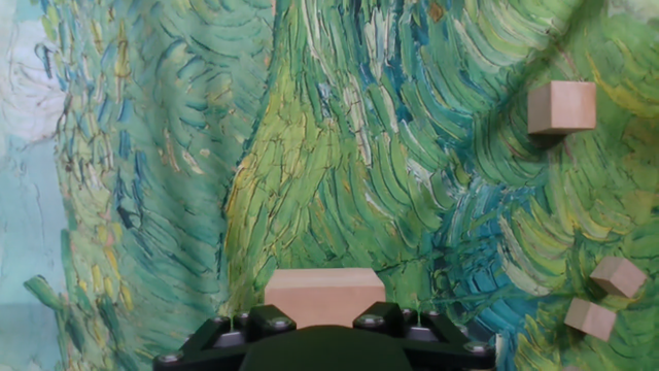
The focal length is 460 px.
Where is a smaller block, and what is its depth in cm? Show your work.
Position in the image: (616, 274)
Opposite edges: (607, 290), (629, 262)
Apparent span = √((629 - 607)² + (290 - 262)²) = 36 px
True span ≈ 2.4 cm
Depth = focal length · true span / apparent span = 460 · 2.4 / 36 = 30.7 cm
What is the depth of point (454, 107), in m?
0.324
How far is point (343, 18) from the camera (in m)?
0.321
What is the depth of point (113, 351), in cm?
29.2
